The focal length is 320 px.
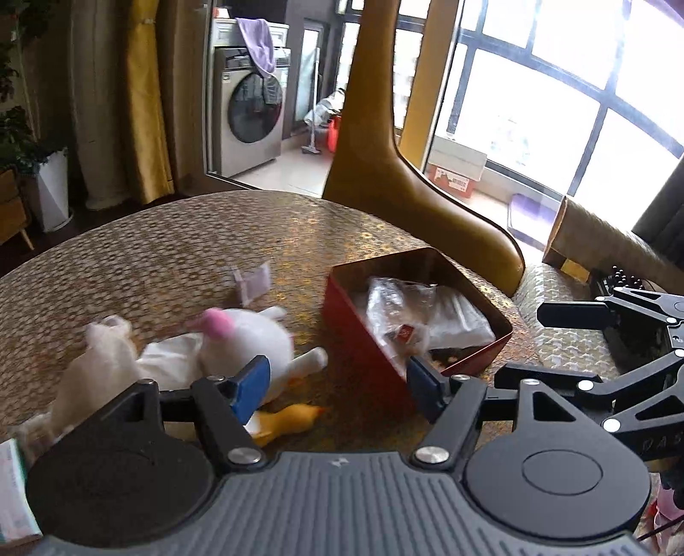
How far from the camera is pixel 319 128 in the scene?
2.262m

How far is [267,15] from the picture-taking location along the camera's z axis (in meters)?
1.452

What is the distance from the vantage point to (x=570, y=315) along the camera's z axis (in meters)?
0.163

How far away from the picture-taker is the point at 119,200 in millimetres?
1340

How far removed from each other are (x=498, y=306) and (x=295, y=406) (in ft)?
1.132

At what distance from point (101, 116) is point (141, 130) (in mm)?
244

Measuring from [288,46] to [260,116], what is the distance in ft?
1.844

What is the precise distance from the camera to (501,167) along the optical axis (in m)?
2.062

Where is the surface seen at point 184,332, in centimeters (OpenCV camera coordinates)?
(-18.2, 5.8, 34.4)

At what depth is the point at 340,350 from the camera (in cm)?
35.9

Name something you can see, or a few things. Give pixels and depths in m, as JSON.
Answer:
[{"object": "round gold-patterned table", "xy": [128, 265], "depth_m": 0.411}, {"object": "pink nose", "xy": [218, 323], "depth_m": 0.236}]

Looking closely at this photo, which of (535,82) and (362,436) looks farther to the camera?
(535,82)

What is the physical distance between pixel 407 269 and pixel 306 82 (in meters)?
2.221

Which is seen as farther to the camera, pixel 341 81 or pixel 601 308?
pixel 341 81

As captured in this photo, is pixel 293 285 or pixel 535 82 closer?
pixel 293 285

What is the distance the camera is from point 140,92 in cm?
101.4

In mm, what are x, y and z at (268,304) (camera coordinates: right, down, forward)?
(-89, 27, 398)

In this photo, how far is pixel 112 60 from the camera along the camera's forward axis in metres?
0.881
